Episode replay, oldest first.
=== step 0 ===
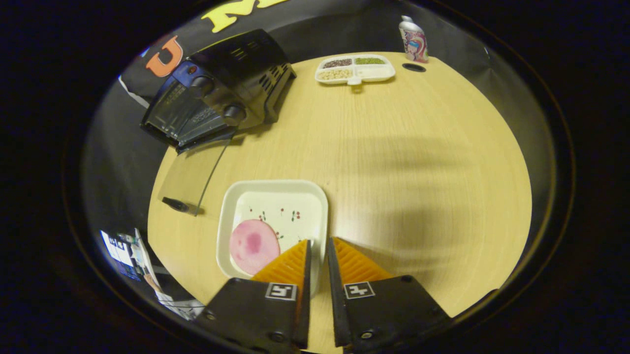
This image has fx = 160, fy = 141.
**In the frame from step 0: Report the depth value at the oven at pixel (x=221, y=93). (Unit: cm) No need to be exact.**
Close to 14 cm.

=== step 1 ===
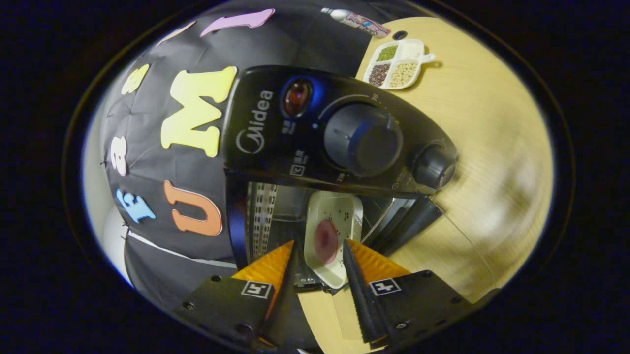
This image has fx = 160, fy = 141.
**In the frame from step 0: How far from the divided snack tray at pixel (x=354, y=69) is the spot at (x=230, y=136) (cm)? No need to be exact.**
Somewhere around 27 cm.

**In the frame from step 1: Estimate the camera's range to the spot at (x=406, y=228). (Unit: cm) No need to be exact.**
16 cm from the camera.

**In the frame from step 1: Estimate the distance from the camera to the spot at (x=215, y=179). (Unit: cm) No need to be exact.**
Approximately 48 cm.

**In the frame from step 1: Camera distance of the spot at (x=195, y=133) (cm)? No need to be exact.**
The spot at (x=195, y=133) sits about 39 cm away.

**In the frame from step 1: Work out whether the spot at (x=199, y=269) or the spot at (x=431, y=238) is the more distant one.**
The spot at (x=199, y=269) is more distant.

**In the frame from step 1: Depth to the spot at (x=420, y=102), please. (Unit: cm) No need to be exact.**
I'd estimate 17 cm.

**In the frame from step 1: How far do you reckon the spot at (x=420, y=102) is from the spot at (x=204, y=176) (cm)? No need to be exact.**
Best guess: 64 cm.

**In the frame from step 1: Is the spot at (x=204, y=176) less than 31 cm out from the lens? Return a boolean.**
False

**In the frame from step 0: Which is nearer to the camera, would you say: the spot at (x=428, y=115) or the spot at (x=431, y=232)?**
That would be the spot at (x=431, y=232).

